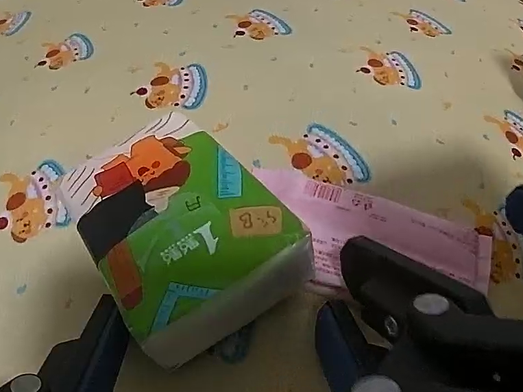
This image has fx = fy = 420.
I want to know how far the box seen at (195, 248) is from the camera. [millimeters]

109 millimeters

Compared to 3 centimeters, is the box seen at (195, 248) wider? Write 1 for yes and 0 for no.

1

